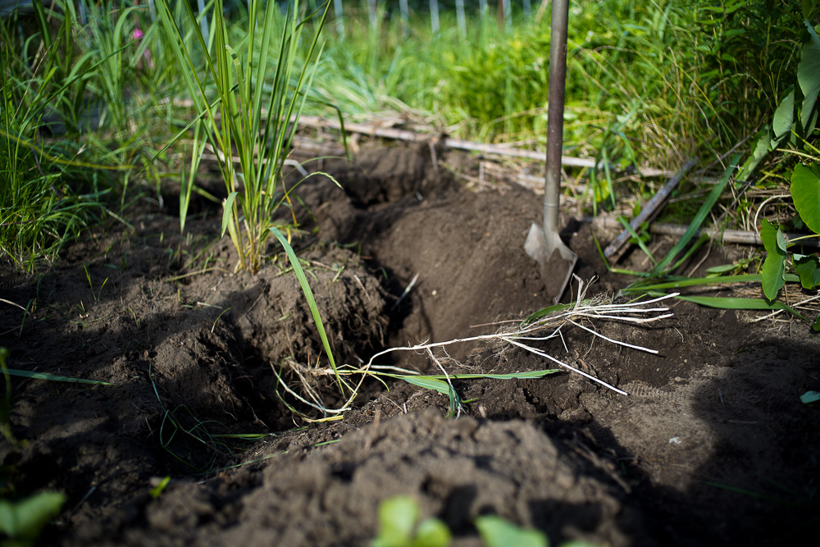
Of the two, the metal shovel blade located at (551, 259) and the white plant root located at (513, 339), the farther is the metal shovel blade.
